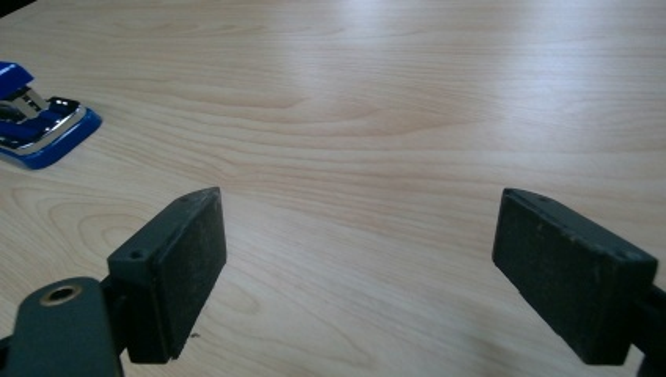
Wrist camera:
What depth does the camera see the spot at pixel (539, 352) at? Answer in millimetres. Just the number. 109
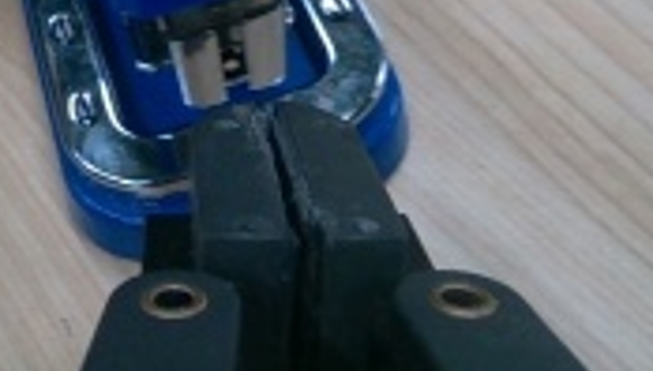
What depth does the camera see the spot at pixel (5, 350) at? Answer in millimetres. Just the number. 122
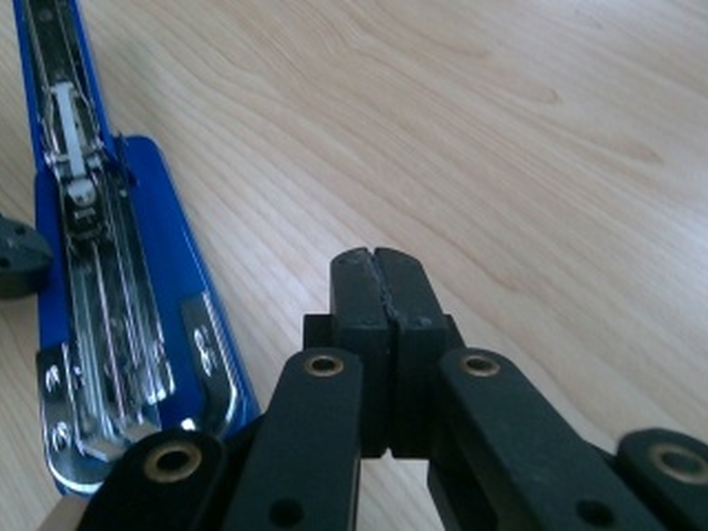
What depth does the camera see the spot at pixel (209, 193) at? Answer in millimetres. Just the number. 190
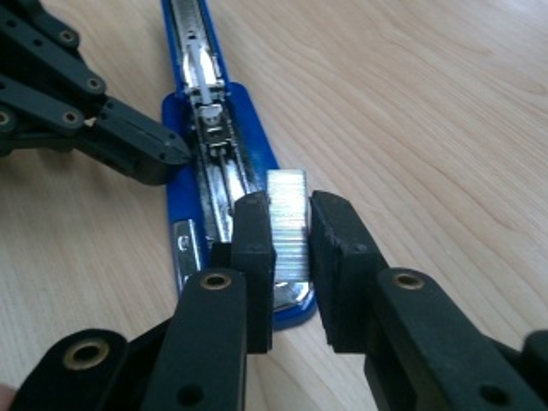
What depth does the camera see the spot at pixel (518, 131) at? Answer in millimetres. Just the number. 210
